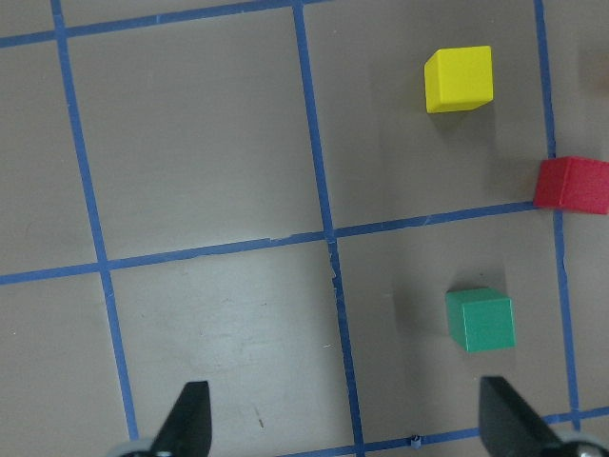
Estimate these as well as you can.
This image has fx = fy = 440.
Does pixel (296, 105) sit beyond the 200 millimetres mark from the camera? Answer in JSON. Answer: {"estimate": true}
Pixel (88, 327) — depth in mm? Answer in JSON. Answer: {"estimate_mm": 467}
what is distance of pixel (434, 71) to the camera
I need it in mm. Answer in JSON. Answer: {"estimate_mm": 416}
